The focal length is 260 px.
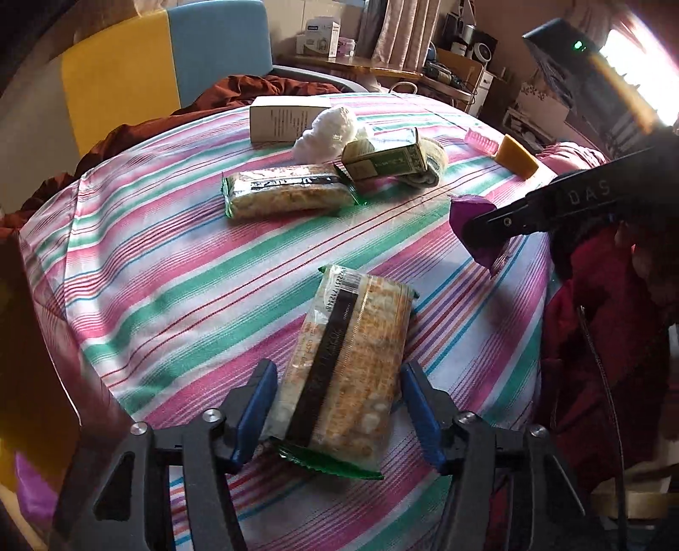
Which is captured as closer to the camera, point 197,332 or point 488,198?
point 197,332

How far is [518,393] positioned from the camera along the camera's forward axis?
13.2 centimetres

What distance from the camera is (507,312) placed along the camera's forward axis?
6.50 inches

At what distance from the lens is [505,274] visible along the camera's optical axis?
18.8cm

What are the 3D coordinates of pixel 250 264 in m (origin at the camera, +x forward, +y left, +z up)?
(0.161, 0.057, 0.021)

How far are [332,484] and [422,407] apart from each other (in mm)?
59

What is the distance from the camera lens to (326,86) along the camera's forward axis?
21.22 inches

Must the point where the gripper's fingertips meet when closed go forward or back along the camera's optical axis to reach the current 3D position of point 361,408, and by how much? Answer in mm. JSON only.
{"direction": "back", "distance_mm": 30}

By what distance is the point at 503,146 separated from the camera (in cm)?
32.5

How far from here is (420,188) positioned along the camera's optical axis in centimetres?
24.4

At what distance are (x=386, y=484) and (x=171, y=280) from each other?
172 millimetres

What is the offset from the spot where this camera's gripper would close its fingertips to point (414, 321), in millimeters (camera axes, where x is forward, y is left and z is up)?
(22, -47, 20)

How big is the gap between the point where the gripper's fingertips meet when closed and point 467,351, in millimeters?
82

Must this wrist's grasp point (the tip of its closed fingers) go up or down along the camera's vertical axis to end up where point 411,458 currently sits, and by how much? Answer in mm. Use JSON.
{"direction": "down", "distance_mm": 46}

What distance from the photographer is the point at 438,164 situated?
8.50 inches

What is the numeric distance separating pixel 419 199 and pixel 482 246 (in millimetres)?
107

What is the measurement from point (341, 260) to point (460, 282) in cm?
8.8

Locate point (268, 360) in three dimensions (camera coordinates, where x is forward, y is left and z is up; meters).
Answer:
(0.109, 0.030, -0.028)

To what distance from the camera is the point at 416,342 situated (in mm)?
145

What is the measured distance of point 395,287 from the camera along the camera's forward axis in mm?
138

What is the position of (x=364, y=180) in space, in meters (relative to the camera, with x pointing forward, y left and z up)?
(0.226, -0.025, 0.109)

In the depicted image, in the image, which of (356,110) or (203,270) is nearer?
(203,270)

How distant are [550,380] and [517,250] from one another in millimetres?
133

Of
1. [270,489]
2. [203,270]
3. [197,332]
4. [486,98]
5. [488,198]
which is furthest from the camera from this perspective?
[486,98]

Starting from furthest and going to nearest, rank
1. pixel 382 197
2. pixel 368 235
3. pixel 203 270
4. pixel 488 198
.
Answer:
1. pixel 488 198
2. pixel 382 197
3. pixel 368 235
4. pixel 203 270

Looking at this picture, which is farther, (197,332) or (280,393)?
(197,332)
